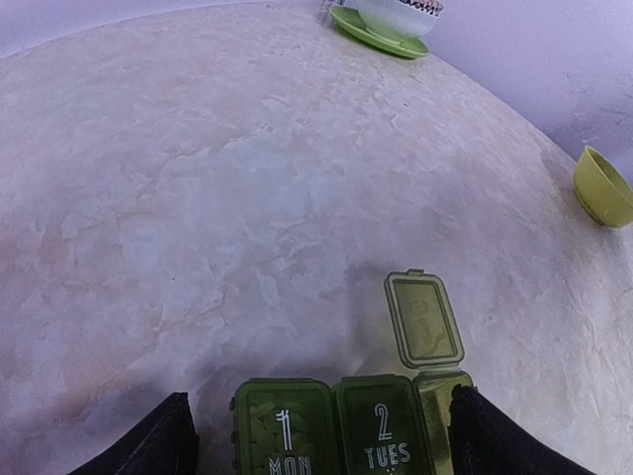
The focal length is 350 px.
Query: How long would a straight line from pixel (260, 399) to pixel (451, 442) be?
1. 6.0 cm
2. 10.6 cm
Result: 1.
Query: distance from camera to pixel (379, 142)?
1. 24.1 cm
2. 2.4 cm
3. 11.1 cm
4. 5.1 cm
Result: 1.
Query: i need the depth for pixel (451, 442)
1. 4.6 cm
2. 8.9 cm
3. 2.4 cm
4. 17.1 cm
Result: 2.
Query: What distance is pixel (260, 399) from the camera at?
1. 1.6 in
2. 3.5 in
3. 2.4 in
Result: 2.
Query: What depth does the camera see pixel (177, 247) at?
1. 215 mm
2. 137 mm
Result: 2.
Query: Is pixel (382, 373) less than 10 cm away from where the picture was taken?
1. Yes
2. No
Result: 2.
